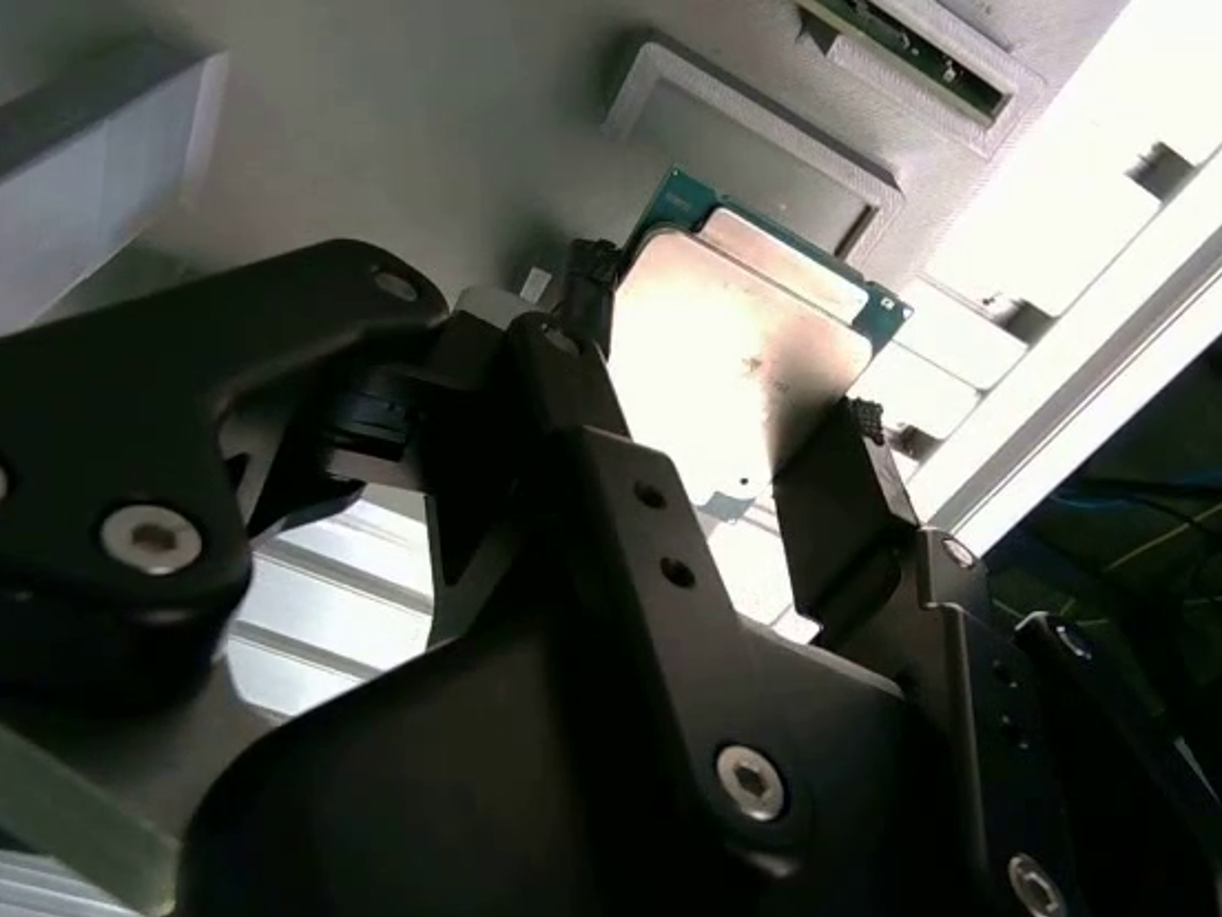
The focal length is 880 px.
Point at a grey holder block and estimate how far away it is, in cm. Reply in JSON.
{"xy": [65, 171], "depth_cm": 12.6}
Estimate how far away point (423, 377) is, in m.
0.105
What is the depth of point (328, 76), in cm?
16.5
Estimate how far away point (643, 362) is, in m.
0.147
